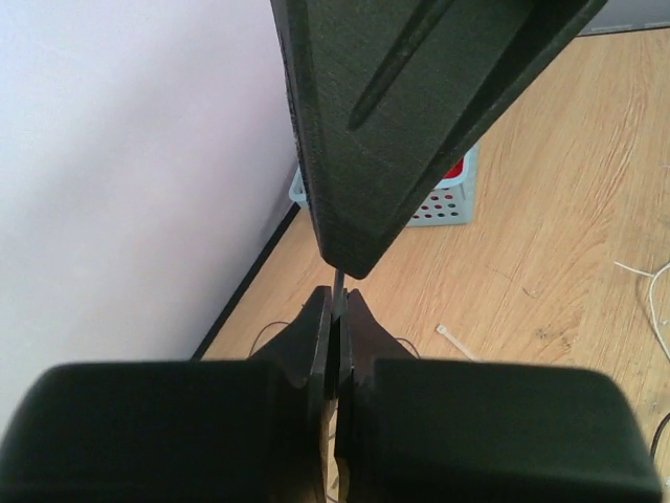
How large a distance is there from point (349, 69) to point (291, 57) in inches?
0.47

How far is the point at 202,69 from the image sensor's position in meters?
0.472

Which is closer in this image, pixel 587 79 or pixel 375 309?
pixel 375 309

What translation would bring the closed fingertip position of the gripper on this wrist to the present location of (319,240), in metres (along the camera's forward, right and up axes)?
(-0.046, 0.002, 0.021)

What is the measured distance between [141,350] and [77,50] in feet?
1.054

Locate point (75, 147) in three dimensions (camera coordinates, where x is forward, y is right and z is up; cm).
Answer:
(38.6, -24.7, 10.0)

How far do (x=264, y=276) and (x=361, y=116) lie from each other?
0.472m

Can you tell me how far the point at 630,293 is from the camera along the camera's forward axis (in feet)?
1.150

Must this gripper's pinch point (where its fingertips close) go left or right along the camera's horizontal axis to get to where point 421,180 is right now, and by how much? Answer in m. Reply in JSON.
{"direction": "right", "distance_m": 0.027}

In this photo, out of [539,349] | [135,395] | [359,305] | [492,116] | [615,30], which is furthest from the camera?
[615,30]

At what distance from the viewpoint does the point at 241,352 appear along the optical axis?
19.25 inches

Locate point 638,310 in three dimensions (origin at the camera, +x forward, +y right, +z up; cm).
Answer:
(34.1, 25.4, -4.9)

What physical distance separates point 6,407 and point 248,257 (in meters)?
0.310

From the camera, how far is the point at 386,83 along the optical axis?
0.086 meters

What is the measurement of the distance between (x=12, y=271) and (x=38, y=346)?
0.079 m

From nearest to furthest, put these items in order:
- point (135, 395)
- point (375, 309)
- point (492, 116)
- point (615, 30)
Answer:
point (135, 395), point (492, 116), point (375, 309), point (615, 30)

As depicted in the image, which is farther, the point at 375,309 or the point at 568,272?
the point at 375,309

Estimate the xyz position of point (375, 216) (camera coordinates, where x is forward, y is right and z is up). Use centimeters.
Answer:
(9.9, 1.0, 0.9)

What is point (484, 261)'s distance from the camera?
0.427 metres

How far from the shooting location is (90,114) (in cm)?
39.0

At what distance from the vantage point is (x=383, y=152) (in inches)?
3.66

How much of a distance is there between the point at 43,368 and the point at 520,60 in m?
0.483

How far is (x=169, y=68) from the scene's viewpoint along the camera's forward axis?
0.441m

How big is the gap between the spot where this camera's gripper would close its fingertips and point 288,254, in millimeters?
406

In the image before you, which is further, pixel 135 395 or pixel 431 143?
pixel 431 143

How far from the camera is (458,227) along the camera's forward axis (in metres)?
0.465

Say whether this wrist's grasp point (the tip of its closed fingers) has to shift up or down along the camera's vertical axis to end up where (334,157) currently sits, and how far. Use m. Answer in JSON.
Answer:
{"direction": "up", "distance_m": 0.039}
